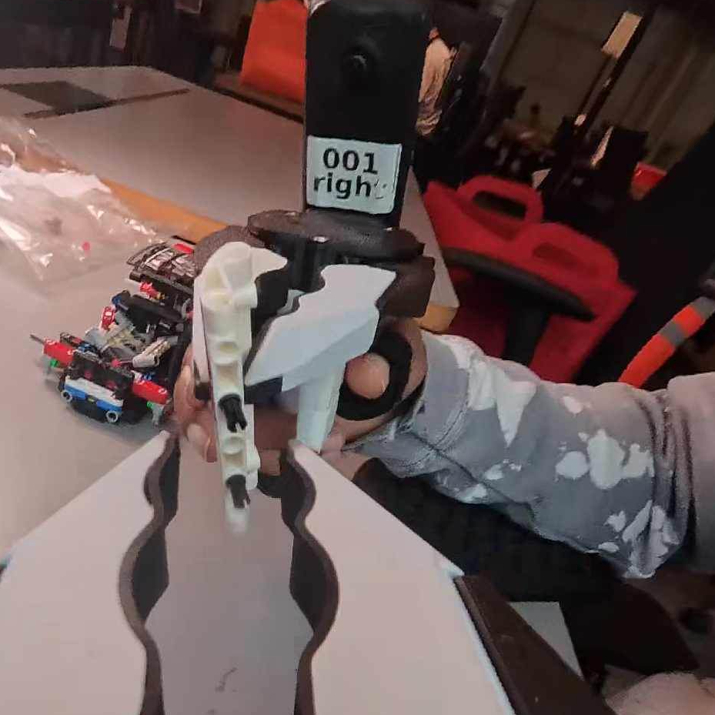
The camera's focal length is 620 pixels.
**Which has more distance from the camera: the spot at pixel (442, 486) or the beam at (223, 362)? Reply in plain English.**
That's the spot at pixel (442, 486).

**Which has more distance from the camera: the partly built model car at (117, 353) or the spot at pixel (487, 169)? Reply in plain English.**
That's the spot at pixel (487, 169).

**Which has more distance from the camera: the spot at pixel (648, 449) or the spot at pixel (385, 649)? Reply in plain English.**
That's the spot at pixel (648, 449).

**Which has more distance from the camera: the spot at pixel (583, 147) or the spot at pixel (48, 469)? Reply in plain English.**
That's the spot at pixel (583, 147).

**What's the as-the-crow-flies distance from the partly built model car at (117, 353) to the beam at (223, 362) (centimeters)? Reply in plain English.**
28.4 centimeters or so.

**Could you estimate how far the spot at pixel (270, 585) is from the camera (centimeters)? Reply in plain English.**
I'd estimate 30.4 centimeters.

